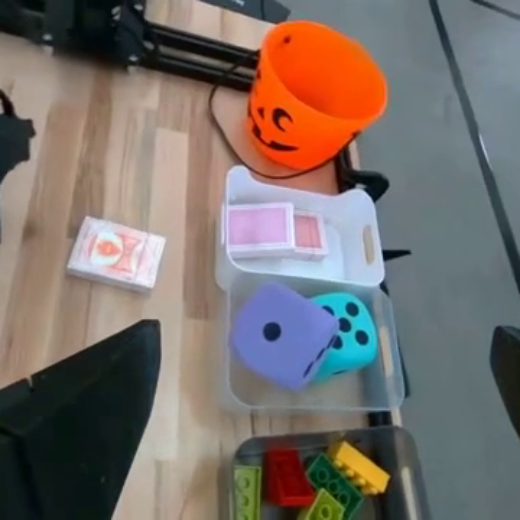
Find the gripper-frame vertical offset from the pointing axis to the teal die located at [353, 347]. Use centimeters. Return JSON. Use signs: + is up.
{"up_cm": -20.5}
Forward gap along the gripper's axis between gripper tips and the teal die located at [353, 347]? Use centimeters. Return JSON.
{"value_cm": 34.0}
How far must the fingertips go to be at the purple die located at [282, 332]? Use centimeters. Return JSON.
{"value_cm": 31.8}
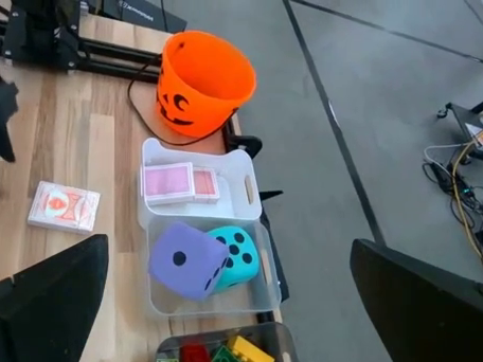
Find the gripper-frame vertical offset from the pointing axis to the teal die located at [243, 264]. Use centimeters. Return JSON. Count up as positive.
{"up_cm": -21.9}
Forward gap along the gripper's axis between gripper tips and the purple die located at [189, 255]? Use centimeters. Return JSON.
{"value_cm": 27.2}
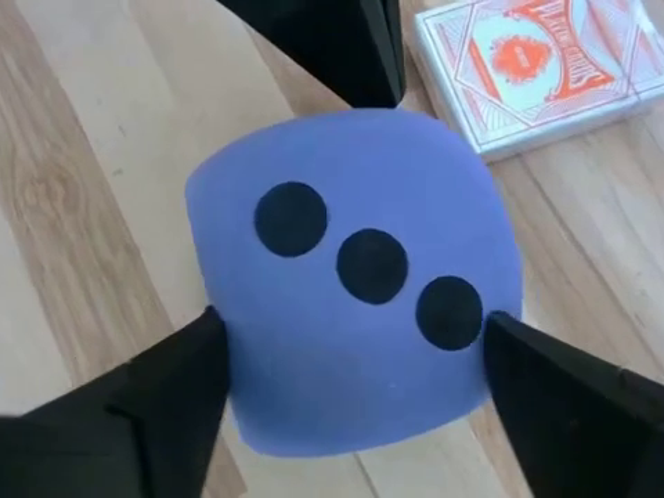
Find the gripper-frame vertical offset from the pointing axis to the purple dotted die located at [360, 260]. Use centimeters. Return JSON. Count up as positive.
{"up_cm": 1.9}
